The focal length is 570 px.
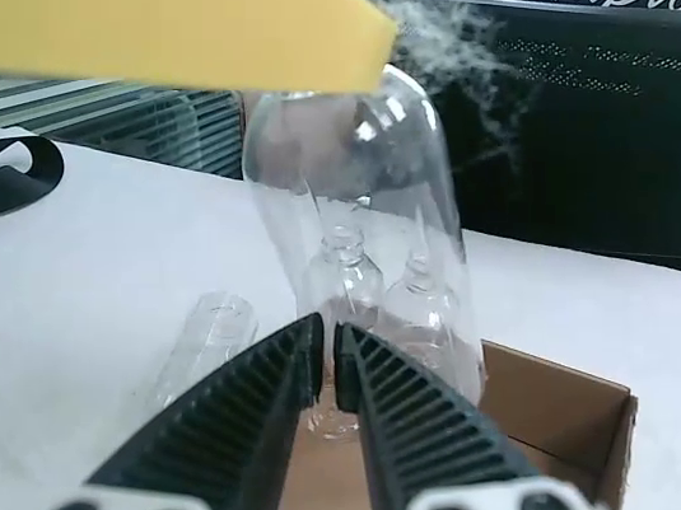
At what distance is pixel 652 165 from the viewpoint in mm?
546

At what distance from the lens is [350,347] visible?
0.129 meters

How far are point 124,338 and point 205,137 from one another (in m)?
0.841

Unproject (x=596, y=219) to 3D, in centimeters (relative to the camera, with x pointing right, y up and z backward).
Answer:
(27.6, 3.9, -61.5)

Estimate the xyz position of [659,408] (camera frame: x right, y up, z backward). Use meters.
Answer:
(0.176, -0.085, -0.315)

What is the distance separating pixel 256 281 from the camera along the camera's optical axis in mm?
428

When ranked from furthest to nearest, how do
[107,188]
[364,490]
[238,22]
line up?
1. [107,188]
2. [364,490]
3. [238,22]

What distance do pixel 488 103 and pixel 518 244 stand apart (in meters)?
0.169

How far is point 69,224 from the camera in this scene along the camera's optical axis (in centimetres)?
50.8

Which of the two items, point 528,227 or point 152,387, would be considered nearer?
point 152,387

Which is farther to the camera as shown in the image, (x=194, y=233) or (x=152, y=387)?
(x=194, y=233)

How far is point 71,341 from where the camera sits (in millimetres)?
366

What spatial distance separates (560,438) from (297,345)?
0.640ft

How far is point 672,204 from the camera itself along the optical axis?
568 millimetres

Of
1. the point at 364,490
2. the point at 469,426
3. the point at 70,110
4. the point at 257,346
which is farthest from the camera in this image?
the point at 70,110

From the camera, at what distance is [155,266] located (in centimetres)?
44.6

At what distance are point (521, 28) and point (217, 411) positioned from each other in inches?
18.70

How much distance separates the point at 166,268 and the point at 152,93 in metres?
0.679

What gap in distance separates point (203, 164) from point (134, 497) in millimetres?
1137

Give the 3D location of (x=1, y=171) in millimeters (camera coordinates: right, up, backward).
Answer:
(-334, 83, -577)

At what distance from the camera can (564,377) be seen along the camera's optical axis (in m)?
0.260

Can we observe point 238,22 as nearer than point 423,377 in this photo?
Yes

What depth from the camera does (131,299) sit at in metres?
0.406
